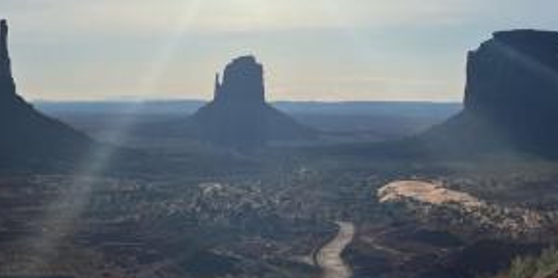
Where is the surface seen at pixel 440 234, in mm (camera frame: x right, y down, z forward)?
(8757, 5179, 46823)

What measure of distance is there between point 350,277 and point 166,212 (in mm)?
26450

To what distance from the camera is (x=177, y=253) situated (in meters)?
43.2

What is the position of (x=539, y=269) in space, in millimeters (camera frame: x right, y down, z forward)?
(5015, 2510, 16675)

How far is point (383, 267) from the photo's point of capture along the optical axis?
123 feet

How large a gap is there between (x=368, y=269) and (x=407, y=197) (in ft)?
95.6

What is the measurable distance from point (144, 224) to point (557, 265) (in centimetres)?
4149

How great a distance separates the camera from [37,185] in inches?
3033

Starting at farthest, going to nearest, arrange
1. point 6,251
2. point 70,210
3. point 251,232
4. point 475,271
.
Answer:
point 70,210 → point 251,232 → point 6,251 → point 475,271

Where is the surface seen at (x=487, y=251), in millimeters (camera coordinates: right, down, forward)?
(8160, 4429, 33904)

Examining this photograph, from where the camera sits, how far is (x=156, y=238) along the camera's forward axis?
4856cm

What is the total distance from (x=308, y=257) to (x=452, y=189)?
30.6 metres

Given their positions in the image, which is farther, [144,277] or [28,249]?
[28,249]

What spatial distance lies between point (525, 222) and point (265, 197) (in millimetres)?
26833

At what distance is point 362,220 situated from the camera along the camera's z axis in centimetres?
5812

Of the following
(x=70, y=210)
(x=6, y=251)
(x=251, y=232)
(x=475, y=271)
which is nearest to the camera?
(x=475, y=271)

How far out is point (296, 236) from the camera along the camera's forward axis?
166 ft

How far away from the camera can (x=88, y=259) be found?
41244mm

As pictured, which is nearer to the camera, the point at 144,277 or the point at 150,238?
the point at 144,277

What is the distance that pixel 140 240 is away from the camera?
48.1 meters

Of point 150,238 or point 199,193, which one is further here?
point 199,193

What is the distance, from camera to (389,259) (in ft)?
129

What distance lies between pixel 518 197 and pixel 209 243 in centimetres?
2776
